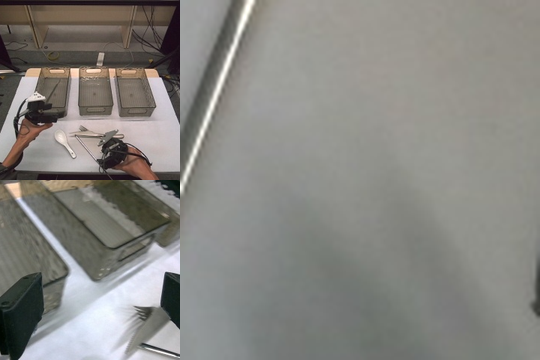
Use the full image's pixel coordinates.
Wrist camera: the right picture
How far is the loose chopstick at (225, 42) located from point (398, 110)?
36 millimetres

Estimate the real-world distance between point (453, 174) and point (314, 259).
31 millimetres

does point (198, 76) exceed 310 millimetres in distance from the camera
No

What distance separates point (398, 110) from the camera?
142 millimetres

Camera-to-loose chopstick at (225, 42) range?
140 millimetres

